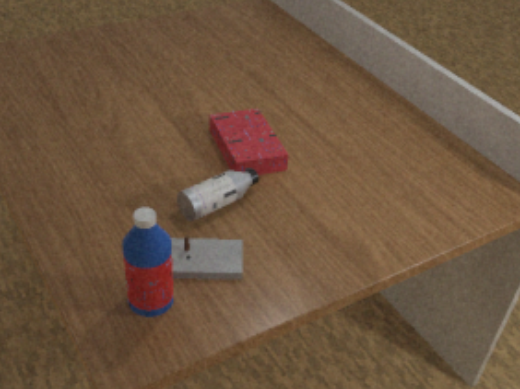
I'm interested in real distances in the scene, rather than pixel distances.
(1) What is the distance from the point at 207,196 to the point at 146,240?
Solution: 25.0 cm
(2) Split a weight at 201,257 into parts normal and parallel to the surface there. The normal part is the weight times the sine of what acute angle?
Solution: 90°
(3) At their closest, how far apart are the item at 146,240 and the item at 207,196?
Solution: 14.6 cm
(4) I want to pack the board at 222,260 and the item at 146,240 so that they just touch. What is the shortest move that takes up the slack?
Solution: 1.2 cm
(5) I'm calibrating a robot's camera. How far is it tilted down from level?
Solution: 39°
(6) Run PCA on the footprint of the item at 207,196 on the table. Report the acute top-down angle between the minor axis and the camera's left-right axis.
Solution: 47°
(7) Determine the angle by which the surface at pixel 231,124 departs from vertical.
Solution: 90°
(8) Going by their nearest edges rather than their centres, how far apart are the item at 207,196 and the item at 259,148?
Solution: 1.9 cm
